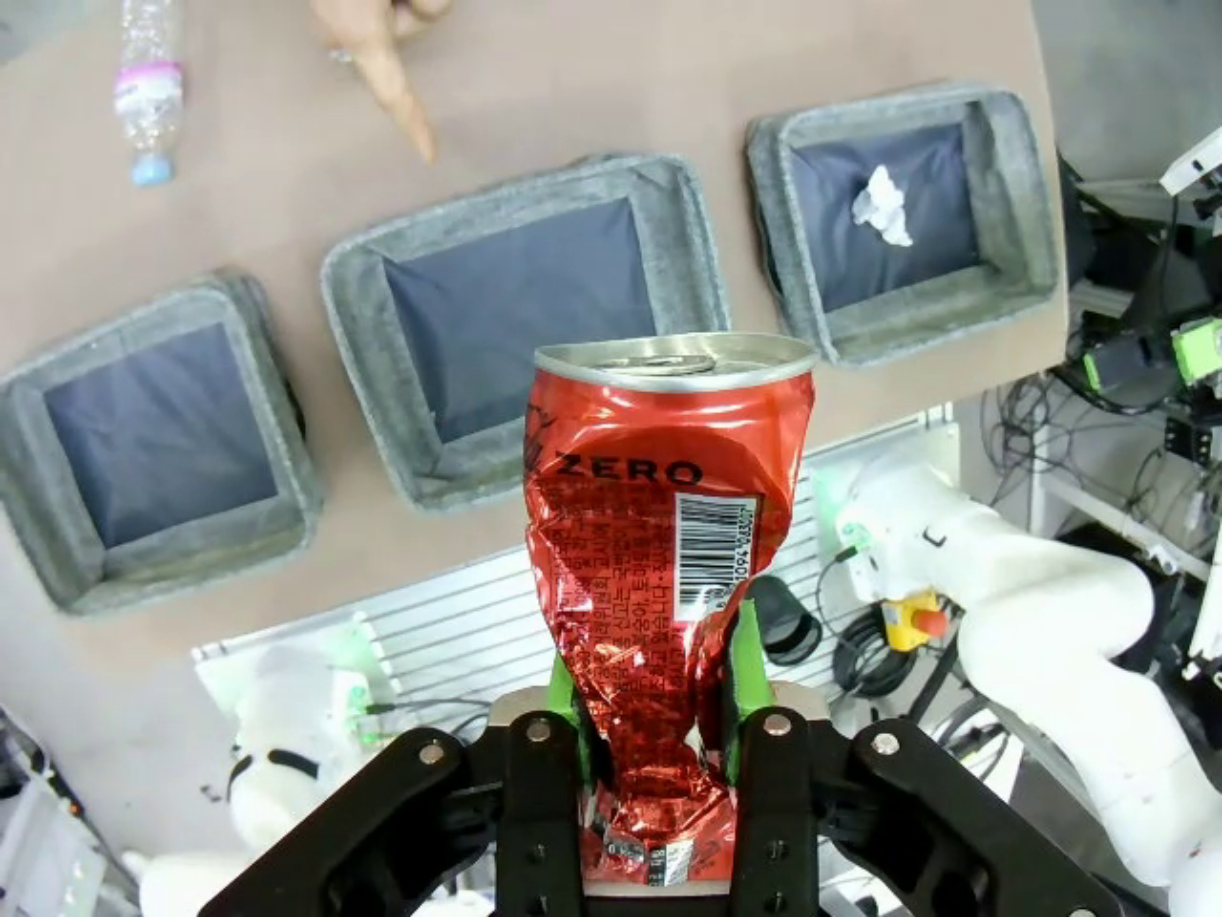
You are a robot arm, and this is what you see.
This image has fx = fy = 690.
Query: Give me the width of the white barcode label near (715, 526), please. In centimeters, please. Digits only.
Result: 1.3
